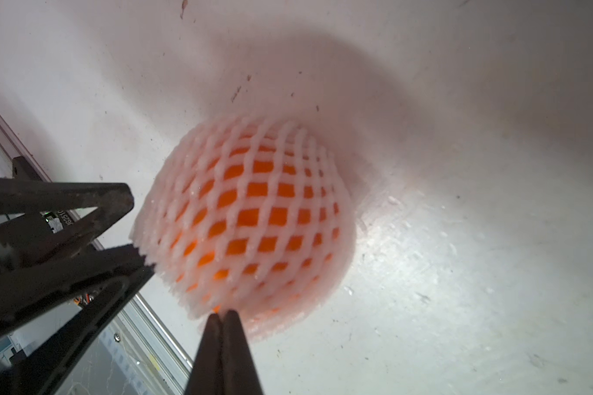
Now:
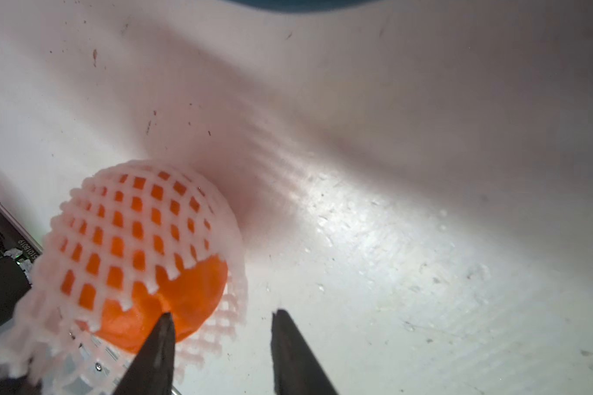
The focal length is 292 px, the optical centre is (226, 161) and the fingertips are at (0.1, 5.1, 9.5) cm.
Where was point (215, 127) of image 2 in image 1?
[325, 103]
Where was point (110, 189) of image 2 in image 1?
[226, 143]
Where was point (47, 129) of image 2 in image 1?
[104, 83]
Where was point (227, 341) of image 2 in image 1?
[280, 338]
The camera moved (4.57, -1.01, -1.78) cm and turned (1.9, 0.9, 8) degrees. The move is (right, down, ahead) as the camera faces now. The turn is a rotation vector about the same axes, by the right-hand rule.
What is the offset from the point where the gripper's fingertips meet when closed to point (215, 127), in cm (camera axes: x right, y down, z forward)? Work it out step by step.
Match in image 1: (325, 103)
Lens distortion: small
Without the rotation = (325, 103) rotated by (-1.9, -0.9, -8) degrees = (311, 101)
Parallax in x = 311 - 215 = 96 px
Pixels from centre = 311 - 226 = 85 px
Depth = (focal length * move right - pixels from centre * move ahead) / parallax = (292 * 4.57 - 85 * (-1.78)) / 96 = (1334.44 - (-151.3)) / 96 = 1485.74 / 96 = 15.5 cm
Right of the camera = (x - centre x) * depth / focal length = (215 - 226) * 15.5 / 292 = -0.6 cm
Down from the camera = (y - centre y) * depth / focal length = (127 - 161) * 15.5 / 292 = -1.8 cm
From the fingertips = (right, down, depth) - fingertips = (-0.6, -1.8, 15.5) - (0.1, 5.1, 9.5) = (-0.7, -6.9, 6.0) cm
Between the fingers? no
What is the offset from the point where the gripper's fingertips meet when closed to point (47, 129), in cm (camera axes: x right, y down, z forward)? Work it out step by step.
Match in image 1: (104, 83)
Lens distortion: small
Without the rotation = (104, 83) rotated by (-1.9, -0.9, -8) degrees = (90, 111)
Parallax in x = 90 - 47 = 43 px
Pixels from centre = 90 - 226 = -136 px
Depth = (focal length * move right - pixels from centre * move ahead) / parallax = (292 * 4.57 - (-136) * (-1.78)) / 43 = (1334.44 - 242.08) / 43 = 1092.36 / 43 = 25.4 cm
Right of the camera ≈ -15.6 cm
Down from the camera ≈ -2.6 cm
From the fingertips = (right, down, depth) - fingertips = (-15.6, -2.6, 25.4) - (0.1, 5.1, 9.5) = (-15.7, -7.7, 15.9) cm
Between the fingers? no
